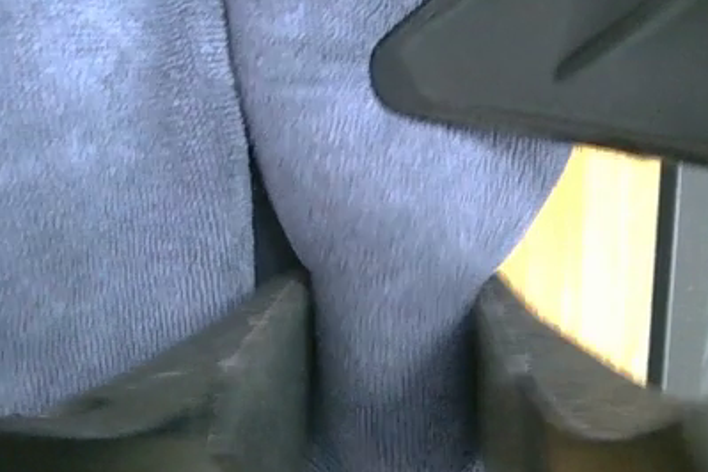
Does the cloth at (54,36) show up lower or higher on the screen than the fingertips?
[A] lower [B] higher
[B] higher
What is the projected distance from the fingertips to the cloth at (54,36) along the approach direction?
0.6 centimetres.
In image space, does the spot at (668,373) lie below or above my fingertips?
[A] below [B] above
[A] below
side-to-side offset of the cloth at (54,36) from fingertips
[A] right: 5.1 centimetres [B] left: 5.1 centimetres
[B] left: 5.1 centimetres
